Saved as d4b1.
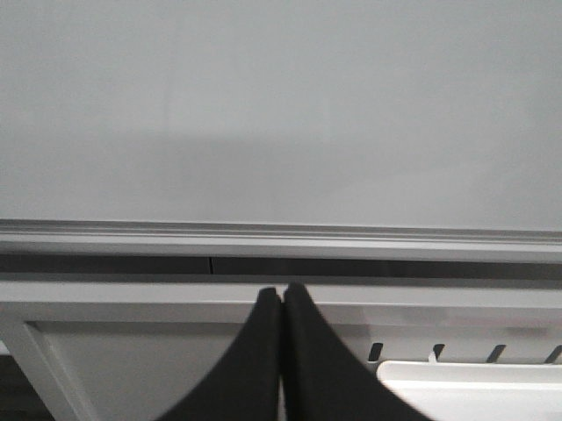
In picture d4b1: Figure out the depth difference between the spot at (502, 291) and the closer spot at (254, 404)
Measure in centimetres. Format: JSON {"answer_cm": 22.7}
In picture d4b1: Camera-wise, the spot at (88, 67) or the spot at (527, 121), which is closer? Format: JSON {"answer": "spot at (88, 67)"}
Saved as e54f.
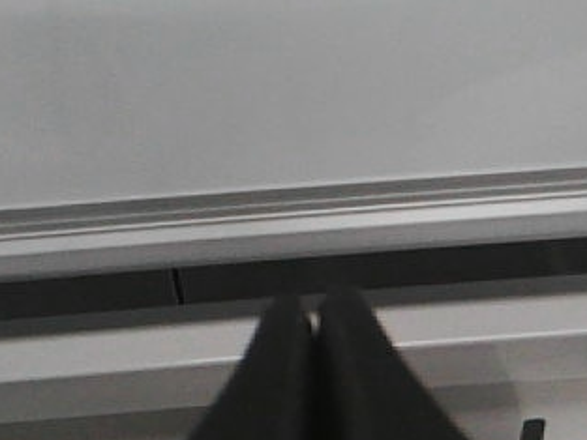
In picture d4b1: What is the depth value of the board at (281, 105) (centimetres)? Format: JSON {"answer_cm": 20.4}
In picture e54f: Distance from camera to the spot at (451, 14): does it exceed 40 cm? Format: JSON {"answer": false}
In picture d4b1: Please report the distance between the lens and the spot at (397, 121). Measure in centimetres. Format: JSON {"answer_cm": 21.4}
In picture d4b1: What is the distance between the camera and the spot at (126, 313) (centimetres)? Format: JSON {"answer_cm": 26.9}
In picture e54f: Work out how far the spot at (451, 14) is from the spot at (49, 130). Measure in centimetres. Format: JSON {"answer_cm": 9.6}
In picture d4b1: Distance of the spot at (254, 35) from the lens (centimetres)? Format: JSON {"answer_cm": 18.5}
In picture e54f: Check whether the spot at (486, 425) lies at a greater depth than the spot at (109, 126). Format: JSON {"answer": true}
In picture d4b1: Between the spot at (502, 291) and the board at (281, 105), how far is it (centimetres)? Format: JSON {"answer_cm": 20.2}
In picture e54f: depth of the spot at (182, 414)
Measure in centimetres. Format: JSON {"answer_cm": 29.7}
